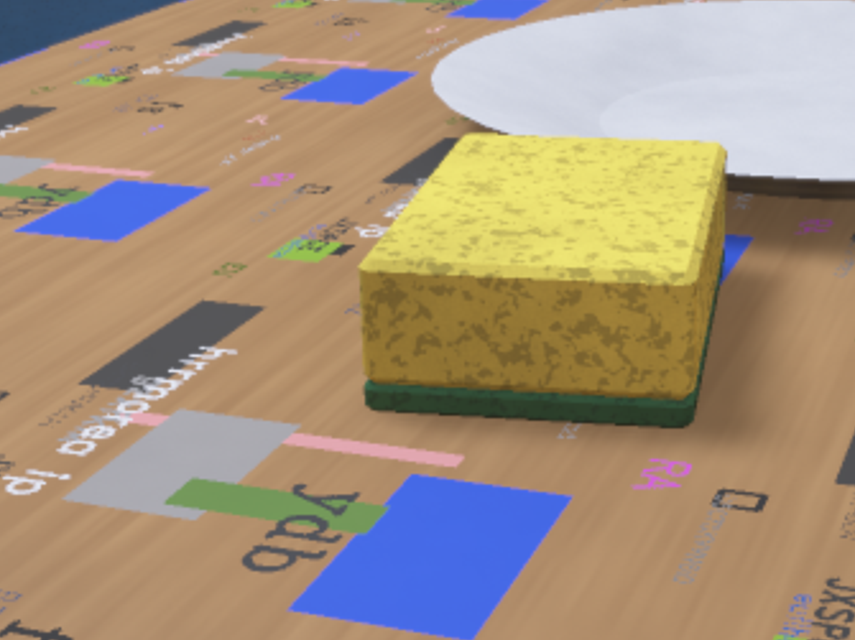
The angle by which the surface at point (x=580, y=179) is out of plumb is 90°.
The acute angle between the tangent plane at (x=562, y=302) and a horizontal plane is 90°.
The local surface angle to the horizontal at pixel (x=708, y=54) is 17°.
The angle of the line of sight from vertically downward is 69°.
